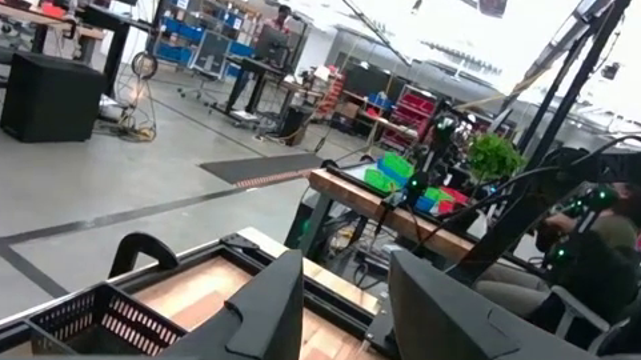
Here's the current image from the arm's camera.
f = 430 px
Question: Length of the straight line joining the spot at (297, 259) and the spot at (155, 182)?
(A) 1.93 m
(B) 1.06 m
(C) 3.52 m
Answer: C

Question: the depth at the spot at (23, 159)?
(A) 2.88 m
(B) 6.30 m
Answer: A

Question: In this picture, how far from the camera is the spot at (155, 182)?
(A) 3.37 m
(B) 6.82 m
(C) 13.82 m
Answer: A

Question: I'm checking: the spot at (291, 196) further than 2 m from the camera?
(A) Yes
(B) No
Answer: A

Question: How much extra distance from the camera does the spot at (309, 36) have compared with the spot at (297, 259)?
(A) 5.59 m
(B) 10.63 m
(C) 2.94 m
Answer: A

